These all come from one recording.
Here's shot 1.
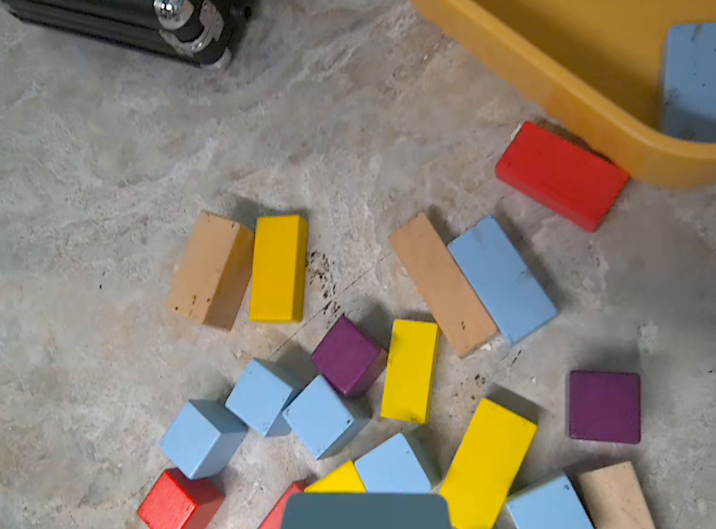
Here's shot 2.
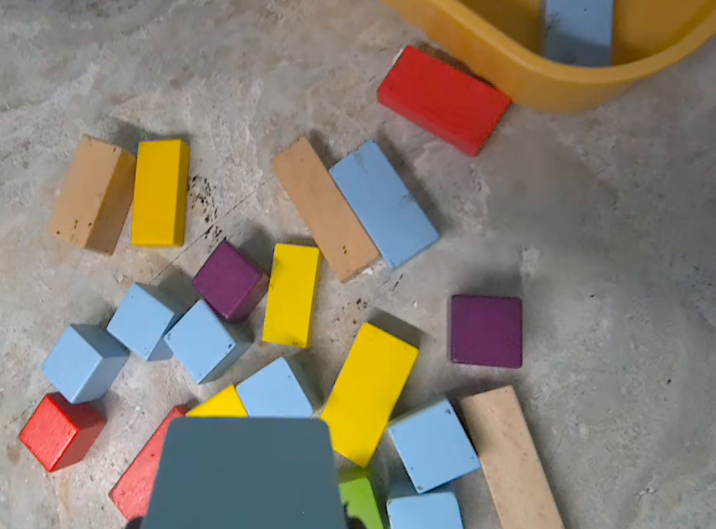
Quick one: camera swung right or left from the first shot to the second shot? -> Right
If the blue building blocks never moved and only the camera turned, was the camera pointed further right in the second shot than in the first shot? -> Yes
